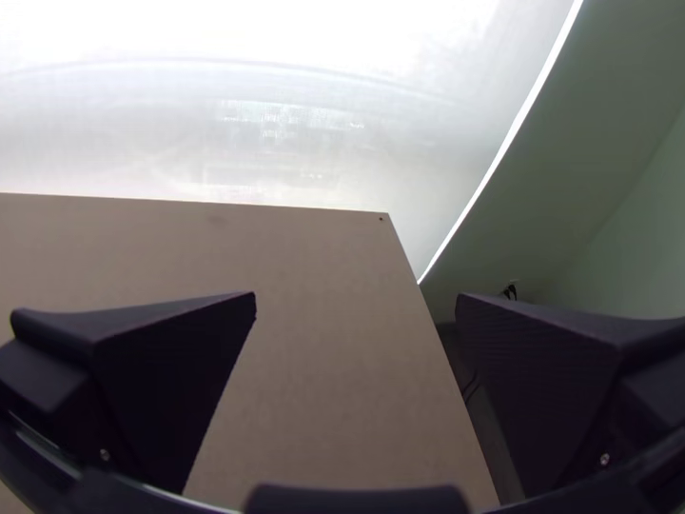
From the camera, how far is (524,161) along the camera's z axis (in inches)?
27.35

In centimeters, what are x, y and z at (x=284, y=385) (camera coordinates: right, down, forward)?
(-6.8, 15.3, 36.0)

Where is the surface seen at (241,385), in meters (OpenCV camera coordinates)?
(-0.117, 0.151, 0.344)

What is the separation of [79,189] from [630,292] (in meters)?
1.839

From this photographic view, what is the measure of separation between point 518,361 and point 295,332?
36.3 centimetres

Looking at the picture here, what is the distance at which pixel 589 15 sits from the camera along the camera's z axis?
0.378 metres

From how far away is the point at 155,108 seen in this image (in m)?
0.439

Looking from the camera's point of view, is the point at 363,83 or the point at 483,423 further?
the point at 483,423

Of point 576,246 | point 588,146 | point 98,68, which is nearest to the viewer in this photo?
point 98,68

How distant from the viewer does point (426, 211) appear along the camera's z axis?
78.4 centimetres

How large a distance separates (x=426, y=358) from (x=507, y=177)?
540 millimetres

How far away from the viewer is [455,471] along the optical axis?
0.327m

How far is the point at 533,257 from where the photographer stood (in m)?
1.117

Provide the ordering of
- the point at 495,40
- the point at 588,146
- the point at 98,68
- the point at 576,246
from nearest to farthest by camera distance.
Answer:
the point at 98,68 < the point at 495,40 < the point at 588,146 < the point at 576,246

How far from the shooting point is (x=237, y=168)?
573mm

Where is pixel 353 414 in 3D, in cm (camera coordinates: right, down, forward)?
(1.1, 18.8, 35.7)

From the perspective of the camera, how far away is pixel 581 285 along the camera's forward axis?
1227 millimetres

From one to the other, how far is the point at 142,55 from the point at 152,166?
0.215 metres

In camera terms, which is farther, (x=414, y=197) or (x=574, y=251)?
(x=574, y=251)

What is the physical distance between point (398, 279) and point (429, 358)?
0.139 meters

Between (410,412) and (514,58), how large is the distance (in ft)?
2.098

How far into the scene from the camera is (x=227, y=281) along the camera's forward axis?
0.431 m

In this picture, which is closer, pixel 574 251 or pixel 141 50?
pixel 141 50
